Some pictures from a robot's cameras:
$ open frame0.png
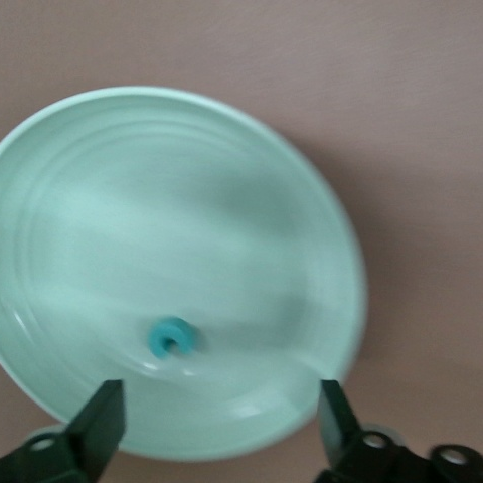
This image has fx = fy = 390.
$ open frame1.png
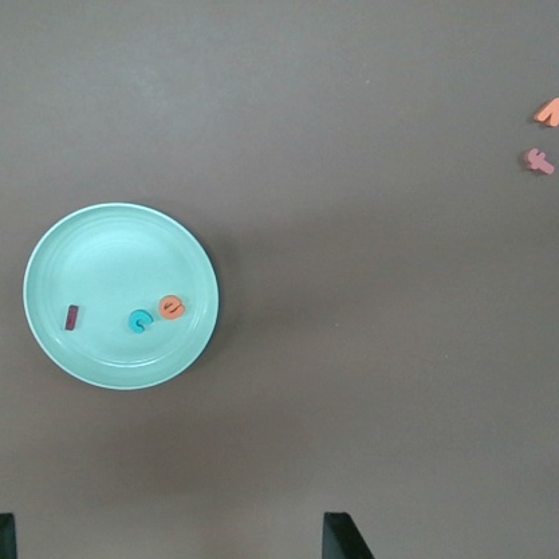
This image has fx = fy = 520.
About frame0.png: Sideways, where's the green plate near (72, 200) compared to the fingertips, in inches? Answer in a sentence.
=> Laterally, the green plate near (72, 200) lies away from the gripper tips by 3.1 inches left.
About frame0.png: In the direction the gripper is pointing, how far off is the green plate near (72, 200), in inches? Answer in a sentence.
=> Along the tool axis, the green plate near (72, 200) sits beyond the tool tip by 1.6 inches.
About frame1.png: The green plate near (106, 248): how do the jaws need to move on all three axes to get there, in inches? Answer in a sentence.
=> The move that takes the tool tip to the green plate near (106, 248), in its own frame, is 3.5 inches left, 4.3 inches up and 14.8 inches forward.
